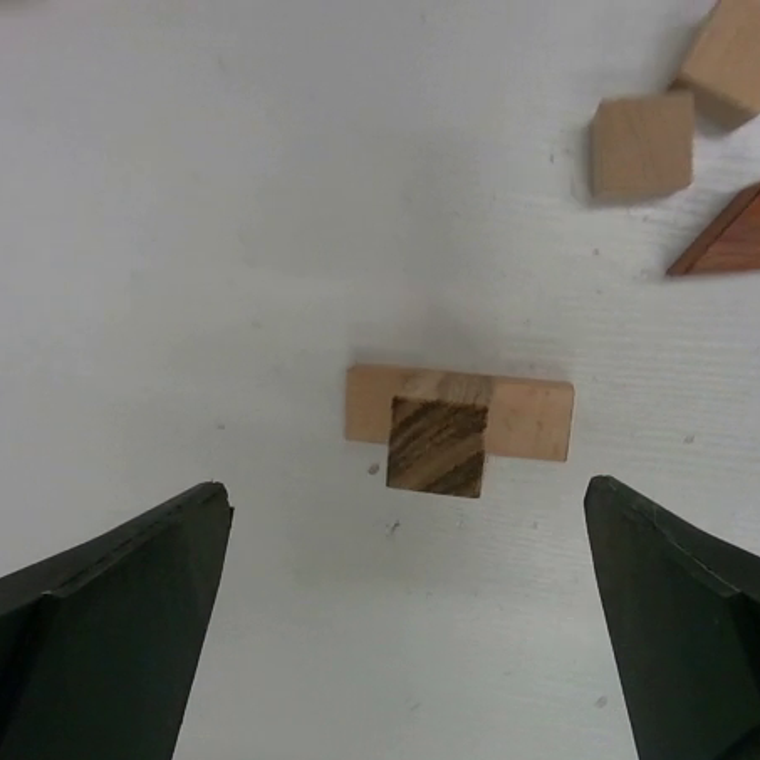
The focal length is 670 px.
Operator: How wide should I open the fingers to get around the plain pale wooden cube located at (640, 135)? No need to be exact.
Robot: 3 cm
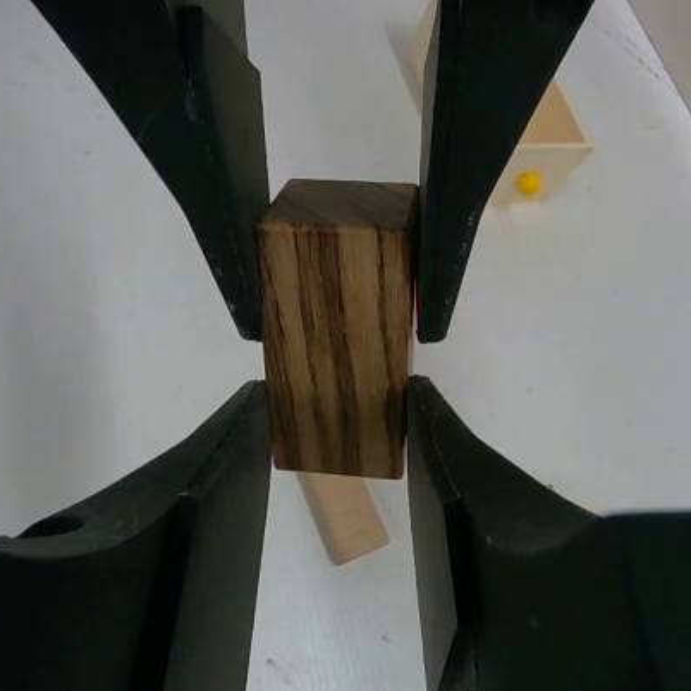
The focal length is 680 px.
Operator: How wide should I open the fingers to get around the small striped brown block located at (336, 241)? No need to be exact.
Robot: 3 cm
